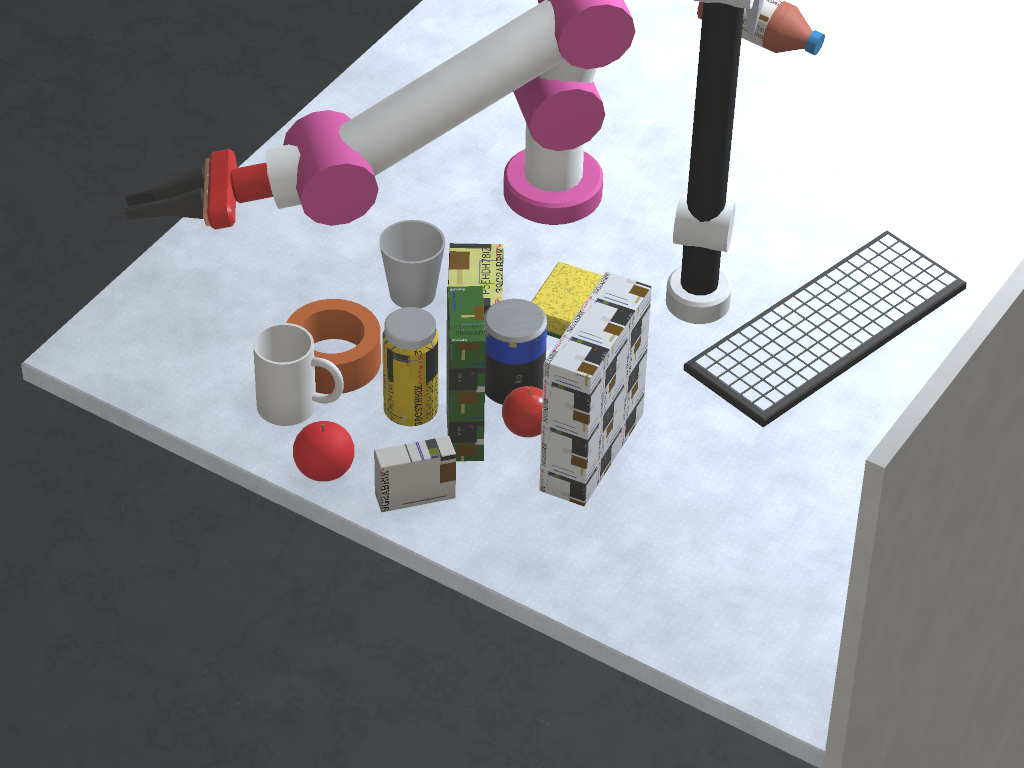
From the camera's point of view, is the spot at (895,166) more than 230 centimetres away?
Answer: yep
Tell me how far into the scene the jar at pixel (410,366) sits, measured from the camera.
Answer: 348 centimetres
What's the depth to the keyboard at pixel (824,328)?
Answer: 366 centimetres
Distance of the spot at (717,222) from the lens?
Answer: 359 centimetres
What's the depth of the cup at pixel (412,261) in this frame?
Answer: 371 centimetres
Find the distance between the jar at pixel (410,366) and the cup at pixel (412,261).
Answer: 27 centimetres
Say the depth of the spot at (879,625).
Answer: 310 centimetres
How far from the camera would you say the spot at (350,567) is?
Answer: 442 centimetres
